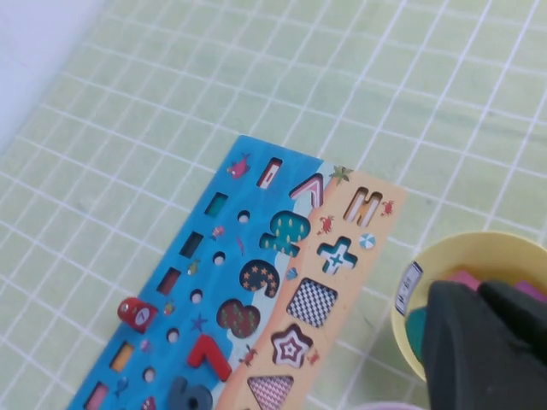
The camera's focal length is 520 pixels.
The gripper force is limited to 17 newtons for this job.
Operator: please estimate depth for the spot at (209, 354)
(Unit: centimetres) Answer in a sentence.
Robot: The picture puts the spot at (209, 354) at a depth of 43.7 cm.
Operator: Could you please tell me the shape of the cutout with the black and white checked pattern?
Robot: A square, roughly
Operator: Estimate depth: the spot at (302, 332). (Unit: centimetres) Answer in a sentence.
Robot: The picture puts the spot at (302, 332) at a depth of 42.2 cm.
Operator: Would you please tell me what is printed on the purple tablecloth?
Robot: The cloth is actually a pale cream or greenish color, with a grid of white lines on it.
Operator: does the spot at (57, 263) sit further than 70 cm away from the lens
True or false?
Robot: false
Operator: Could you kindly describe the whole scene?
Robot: A blue and peach puzzle board with many shaped cutouts lies on a pale cloth with a grid pattern. To its right is a yellow round container with colorful pieces inside, and the dark gripper reaches in at the lower right.
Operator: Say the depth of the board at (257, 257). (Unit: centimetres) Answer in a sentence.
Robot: From where the picture was taken, the board at (257, 257) is about 47.1 cm away.
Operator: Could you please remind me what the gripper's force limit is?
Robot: The gripper's force limit is 17 newtons.
